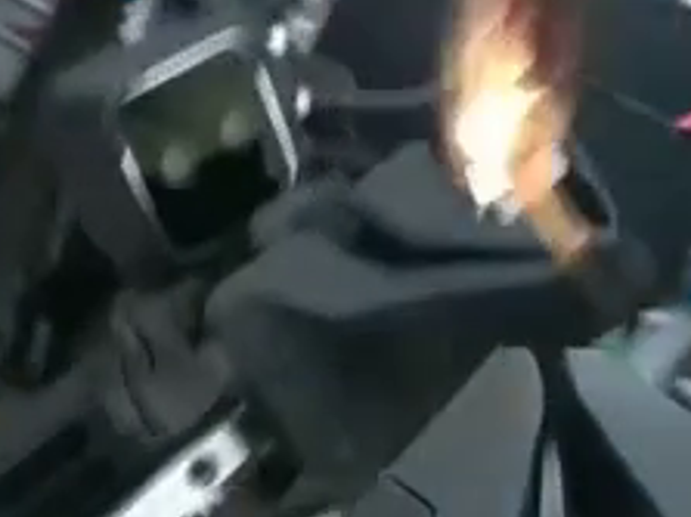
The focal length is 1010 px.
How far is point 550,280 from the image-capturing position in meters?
0.179

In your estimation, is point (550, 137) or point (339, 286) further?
point (339, 286)

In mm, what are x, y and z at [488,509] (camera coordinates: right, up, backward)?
(10, -17, -67)

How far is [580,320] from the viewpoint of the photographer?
0.180 m

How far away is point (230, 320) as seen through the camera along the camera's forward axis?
21.2cm

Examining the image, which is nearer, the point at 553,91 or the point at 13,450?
the point at 553,91

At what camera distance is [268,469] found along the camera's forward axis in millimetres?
225

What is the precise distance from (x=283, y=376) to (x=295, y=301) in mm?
16

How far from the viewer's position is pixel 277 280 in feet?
0.701

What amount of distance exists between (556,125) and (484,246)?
0.122ft

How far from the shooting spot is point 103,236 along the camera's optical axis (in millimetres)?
255

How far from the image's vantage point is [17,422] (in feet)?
0.716

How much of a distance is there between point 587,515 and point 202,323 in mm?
147

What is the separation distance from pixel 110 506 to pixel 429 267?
0.258 ft

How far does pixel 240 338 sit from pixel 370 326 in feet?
0.095

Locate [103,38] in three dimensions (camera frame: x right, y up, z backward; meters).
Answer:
(-0.113, 0.105, -0.489)

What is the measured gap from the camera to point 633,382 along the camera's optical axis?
0.089 m

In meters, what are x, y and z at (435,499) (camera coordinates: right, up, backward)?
(0.006, -0.016, -0.069)

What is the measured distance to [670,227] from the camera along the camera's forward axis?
631mm

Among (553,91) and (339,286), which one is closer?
(553,91)

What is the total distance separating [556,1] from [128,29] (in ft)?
1.088
